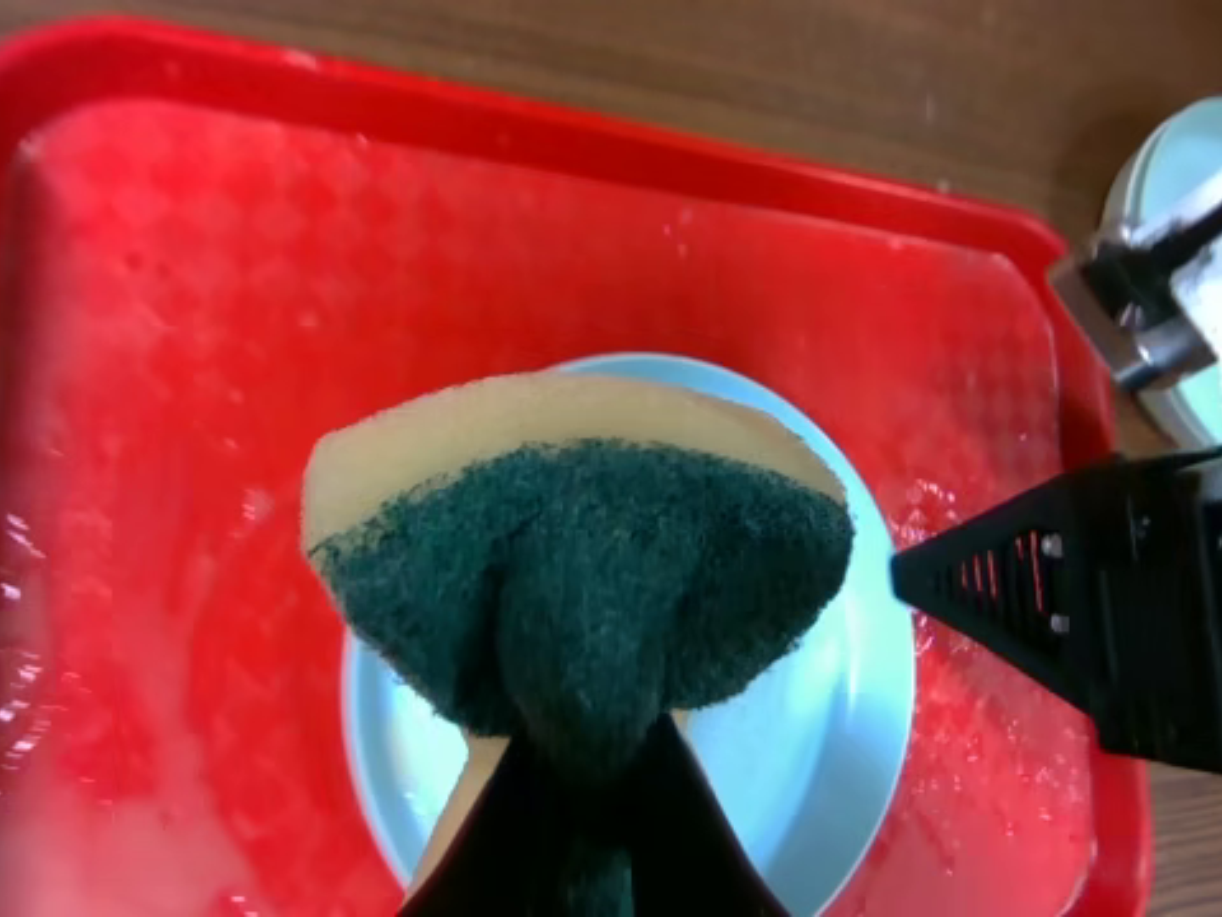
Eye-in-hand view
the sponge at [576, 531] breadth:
0.045 meters
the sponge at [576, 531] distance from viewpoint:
0.080 meters
